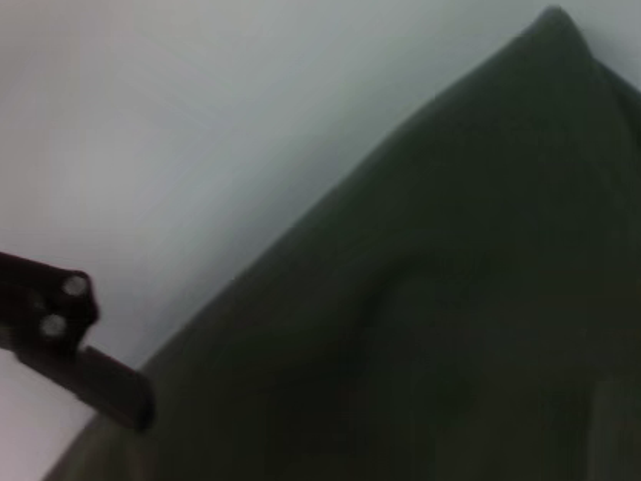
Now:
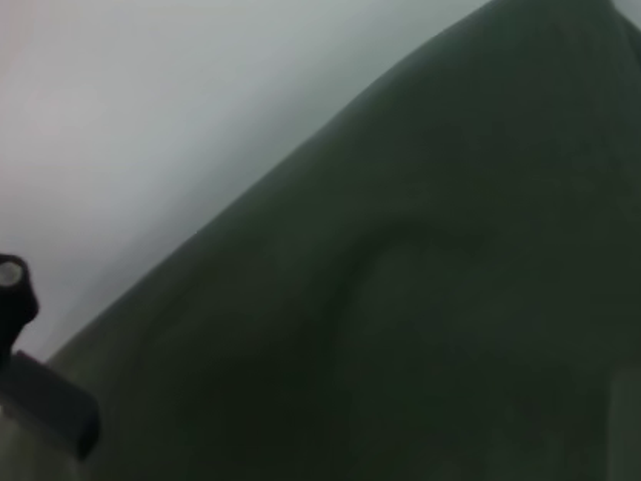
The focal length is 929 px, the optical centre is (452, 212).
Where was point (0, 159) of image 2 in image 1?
[69, 216]
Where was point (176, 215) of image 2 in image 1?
[222, 259]
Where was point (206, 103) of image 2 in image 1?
[245, 160]
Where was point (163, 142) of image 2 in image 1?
[209, 195]
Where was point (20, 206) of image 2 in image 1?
[87, 257]
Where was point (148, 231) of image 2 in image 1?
[198, 273]
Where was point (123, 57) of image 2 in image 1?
[172, 123]
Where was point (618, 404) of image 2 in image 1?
[616, 410]
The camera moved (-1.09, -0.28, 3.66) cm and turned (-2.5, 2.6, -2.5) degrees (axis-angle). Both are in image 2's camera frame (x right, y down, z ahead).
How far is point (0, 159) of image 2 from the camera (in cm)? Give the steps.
Same point in image 1: (69, 216)
Lens distortion: too large to triangulate
Depth by eye ~ 30.6 cm
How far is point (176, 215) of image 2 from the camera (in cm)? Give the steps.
Same point in image 1: (222, 259)
Lens distortion: small
Without the rotation = (222, 259) rotated by (2.5, -2.6, 2.5) degrees = (176, 208)
Disparity in y = 208 - 215 = -7 px, too small to triangulate
Depth by eye ~ 29.2 cm
